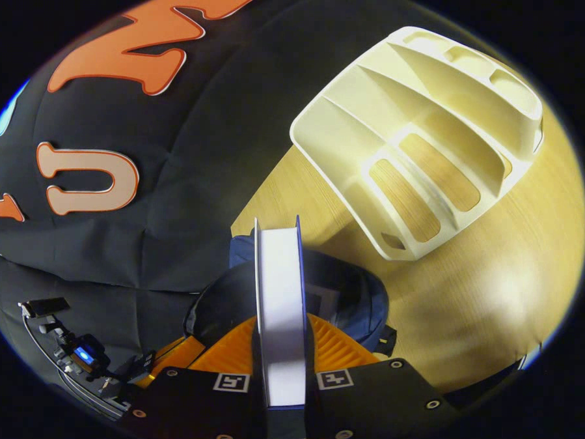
depth reading for pixel [180, 296]: 66.6 centimeters
pixel [156, 124] z-depth: 32.1 centimeters
less depth (pixel [367, 309] vs pixel [196, 183]): Pixel [367, 309]
estimated depth of pixel [378, 293]: 28.8 centimeters
closer to viewer pixel [375, 271] vs pixel [303, 137]: Pixel [303, 137]
direct distance pixel [196, 183]–pixel [375, 271]: 50.6 centimeters
